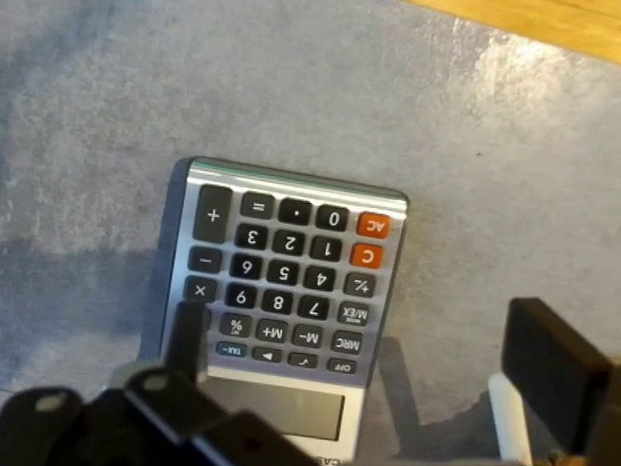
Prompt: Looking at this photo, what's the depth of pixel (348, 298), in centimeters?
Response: Estimated at 29.1 cm.

